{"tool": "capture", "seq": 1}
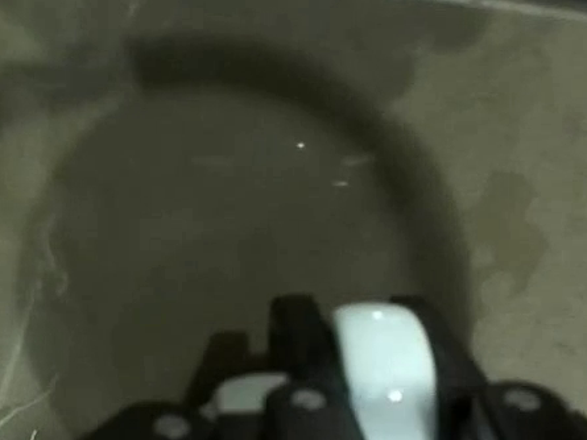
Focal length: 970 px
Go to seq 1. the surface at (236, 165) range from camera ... 19.1 centimetres
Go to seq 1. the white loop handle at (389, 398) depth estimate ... 14.0 centimetres
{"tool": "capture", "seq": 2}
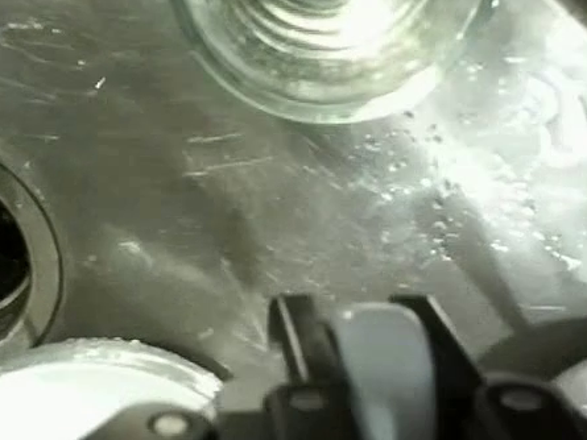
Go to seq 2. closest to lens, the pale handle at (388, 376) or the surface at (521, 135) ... The pale handle at (388, 376)
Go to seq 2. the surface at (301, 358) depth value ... 14.7 centimetres
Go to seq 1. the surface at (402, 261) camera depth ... 20.2 centimetres
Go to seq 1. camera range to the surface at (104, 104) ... 18.4 centimetres
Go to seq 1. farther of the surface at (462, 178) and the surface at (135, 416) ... The surface at (462, 178)
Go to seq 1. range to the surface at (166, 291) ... 19.7 centimetres
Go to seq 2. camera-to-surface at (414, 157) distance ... 39.4 centimetres
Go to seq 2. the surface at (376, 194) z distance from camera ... 39.8 centimetres
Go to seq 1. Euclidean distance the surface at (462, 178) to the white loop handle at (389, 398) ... 7.0 centimetres
